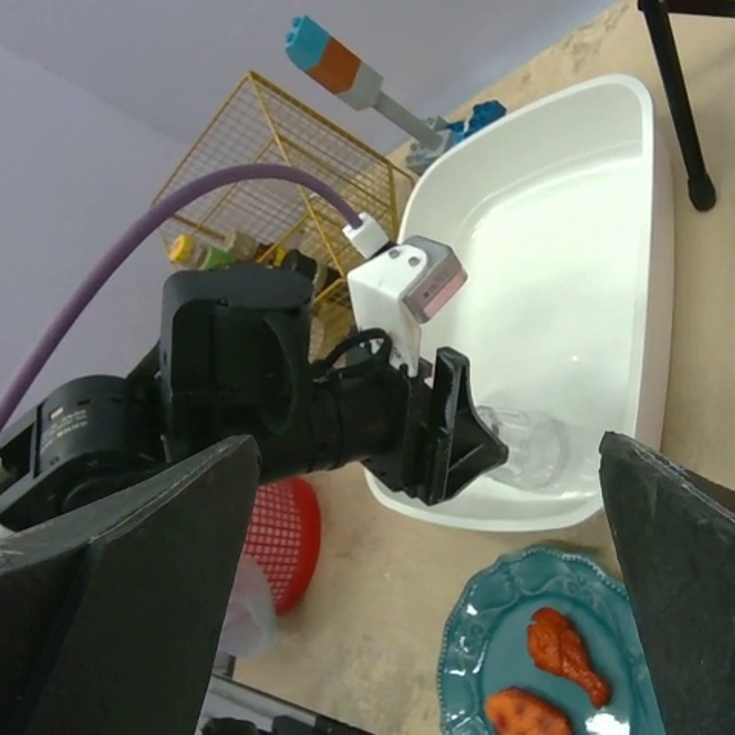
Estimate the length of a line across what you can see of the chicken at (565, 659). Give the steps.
Physical size ≈ 3.1 cm
Edge pixels: (547, 671), (585, 648)
Size in pixels = √((585 - 547)² + (671 - 648)²) = 44 px
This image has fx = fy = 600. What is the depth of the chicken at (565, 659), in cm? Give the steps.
Depth = focal length × physical size / size in pixels = 600 × 3.1 / 44 = 42.3 cm
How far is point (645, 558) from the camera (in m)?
0.118
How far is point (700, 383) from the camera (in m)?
0.426
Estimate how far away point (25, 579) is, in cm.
6.6
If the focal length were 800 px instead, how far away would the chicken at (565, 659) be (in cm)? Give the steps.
Depth = focal length × physical size / size in pixels = 800 × 3.1 / 44 = 56.4 cm
